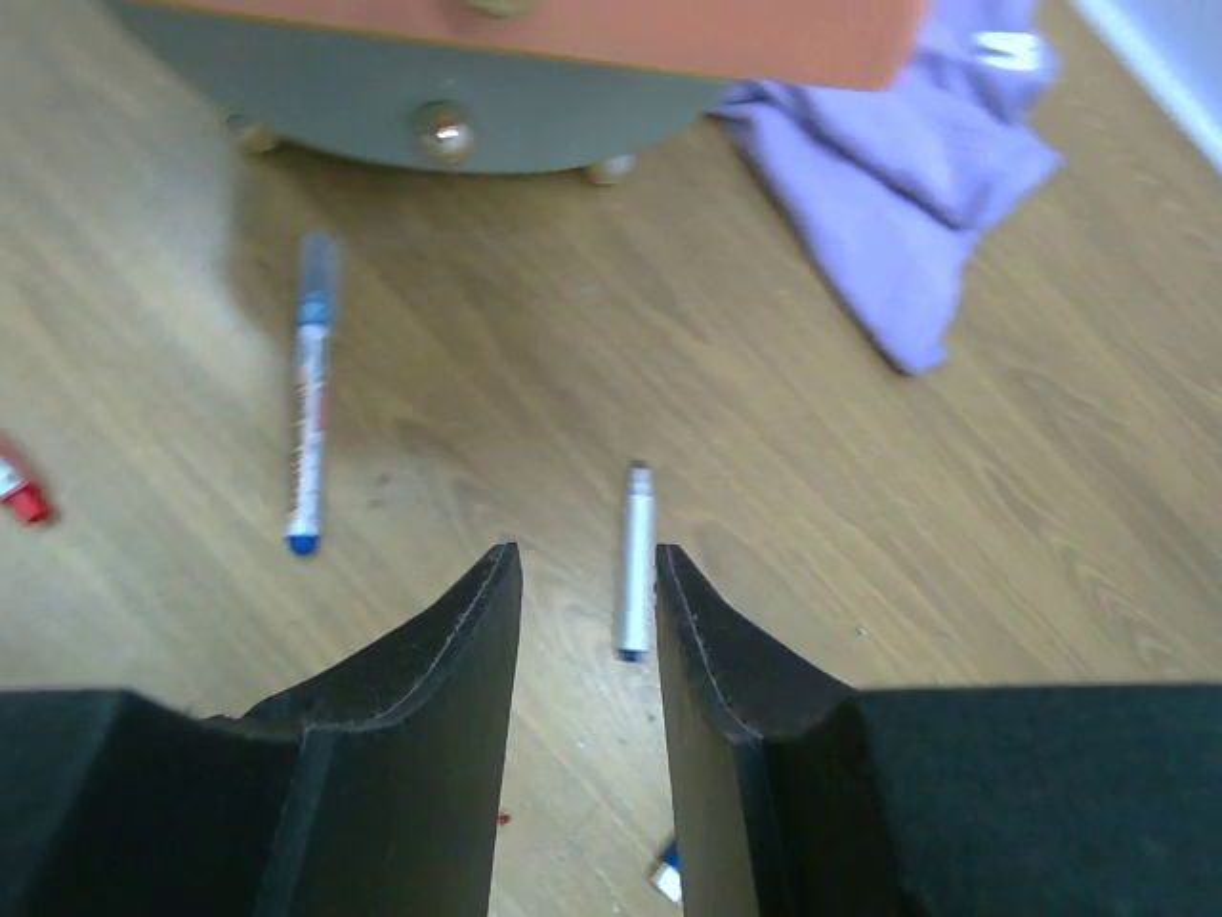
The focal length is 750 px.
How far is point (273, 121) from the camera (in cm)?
28.5
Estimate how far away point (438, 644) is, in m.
0.095
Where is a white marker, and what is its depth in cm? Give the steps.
Pixel: (319, 258)
Opposite edges: (302, 555), (320, 236)
Size in the image = √((320 − 302)² + (555 − 236)²) = 320 px
True size ≈ 13.7 cm
Depth = focal length × true size ÷ size in the image = 750 × 13.7 ÷ 320 = 32.1 cm
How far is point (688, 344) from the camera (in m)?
0.361
